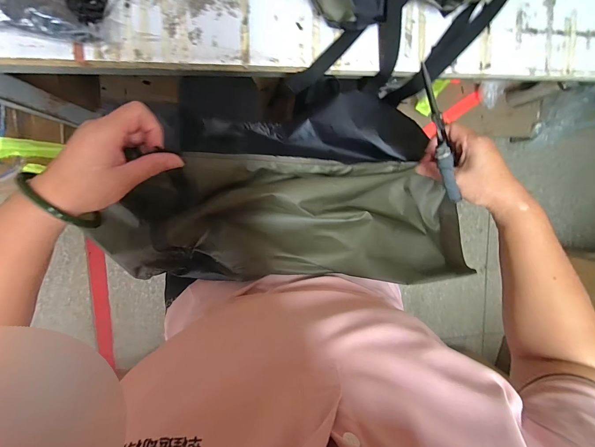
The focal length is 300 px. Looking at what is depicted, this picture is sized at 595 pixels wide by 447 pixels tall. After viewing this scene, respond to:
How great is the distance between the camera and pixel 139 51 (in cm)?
34.8

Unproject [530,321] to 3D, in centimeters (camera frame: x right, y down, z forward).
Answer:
(26.2, 11.0, 33.2)

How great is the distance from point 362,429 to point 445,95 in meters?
1.063

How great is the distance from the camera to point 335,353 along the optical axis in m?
0.234

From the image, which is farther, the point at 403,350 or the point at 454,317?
the point at 454,317

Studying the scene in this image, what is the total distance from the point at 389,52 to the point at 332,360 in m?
0.369

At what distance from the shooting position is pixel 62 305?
1.070 m

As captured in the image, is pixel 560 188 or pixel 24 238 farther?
pixel 560 188

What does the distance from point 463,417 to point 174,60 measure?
1.440 ft

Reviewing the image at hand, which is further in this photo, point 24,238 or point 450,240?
point 450,240

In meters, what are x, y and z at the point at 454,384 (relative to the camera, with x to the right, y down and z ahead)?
(0.110, 0.113, 0.208)

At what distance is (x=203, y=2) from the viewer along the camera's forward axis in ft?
1.152

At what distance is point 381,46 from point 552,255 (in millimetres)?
319

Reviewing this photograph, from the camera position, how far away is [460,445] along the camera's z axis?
0.180 metres

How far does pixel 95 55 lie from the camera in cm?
34.2

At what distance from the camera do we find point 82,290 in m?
1.051

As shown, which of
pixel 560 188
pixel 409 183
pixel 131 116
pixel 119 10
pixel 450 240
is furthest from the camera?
pixel 560 188

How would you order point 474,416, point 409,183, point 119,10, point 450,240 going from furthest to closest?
point 450,240
point 409,183
point 119,10
point 474,416

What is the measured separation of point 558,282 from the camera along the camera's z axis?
32.3cm

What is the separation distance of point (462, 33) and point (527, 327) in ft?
1.215

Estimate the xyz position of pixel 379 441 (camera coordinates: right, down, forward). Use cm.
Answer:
(5.3, 14.0, 19.1)

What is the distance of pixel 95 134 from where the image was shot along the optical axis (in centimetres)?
25.2

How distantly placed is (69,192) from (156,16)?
0.236m
